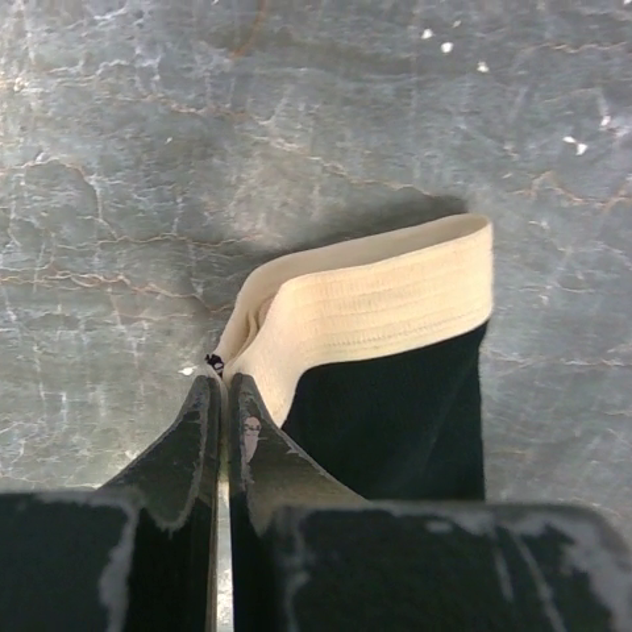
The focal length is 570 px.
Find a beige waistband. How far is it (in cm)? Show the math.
Position in the image: (369, 296)
Opposite edges: (330, 246), (384, 355)
Span in the image = √((384 - 330)² + (355 - 246)²) = 122 px
Physical span ≈ 4.1 cm
Distance = focal length × physical span / span in the image = 570 × 4.1 / 122 = 19.2 cm
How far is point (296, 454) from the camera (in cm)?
9.2
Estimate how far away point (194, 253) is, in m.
0.185
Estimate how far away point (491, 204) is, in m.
0.191
